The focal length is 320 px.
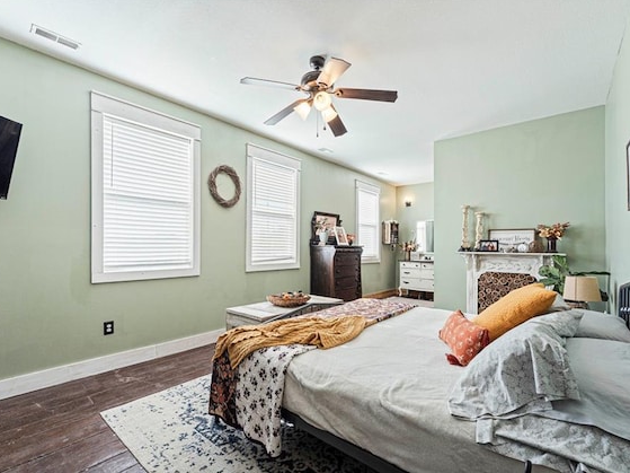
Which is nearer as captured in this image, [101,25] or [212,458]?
[212,458]

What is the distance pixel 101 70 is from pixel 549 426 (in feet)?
13.2

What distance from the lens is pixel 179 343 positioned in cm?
361

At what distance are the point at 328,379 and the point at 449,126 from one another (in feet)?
13.0

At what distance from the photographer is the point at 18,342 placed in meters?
2.59

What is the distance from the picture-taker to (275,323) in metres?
2.19

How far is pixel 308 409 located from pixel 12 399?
2.54m

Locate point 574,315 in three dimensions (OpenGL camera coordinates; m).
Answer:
(1.39, -0.42, -1.70)

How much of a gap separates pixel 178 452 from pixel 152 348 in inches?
70.9

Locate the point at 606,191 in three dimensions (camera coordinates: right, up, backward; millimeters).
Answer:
(3278, 506, -3547)

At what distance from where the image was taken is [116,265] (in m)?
3.16

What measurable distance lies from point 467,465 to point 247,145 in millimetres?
4191

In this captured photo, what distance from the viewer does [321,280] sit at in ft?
17.2

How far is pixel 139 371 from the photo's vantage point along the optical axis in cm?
305

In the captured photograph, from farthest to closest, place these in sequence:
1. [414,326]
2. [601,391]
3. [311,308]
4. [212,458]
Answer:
1. [311,308]
2. [414,326]
3. [212,458]
4. [601,391]

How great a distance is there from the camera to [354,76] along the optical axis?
3007mm

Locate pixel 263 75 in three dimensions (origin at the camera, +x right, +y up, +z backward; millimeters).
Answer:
(-489, 1523, -2999)

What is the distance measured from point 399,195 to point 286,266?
4.34 meters

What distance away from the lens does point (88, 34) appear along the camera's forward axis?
8.08 ft

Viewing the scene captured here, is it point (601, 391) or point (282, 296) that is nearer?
point (601, 391)

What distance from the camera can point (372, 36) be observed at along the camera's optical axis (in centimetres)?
244

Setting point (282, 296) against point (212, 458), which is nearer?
point (212, 458)

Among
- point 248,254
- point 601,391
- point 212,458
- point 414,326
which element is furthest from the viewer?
point 248,254
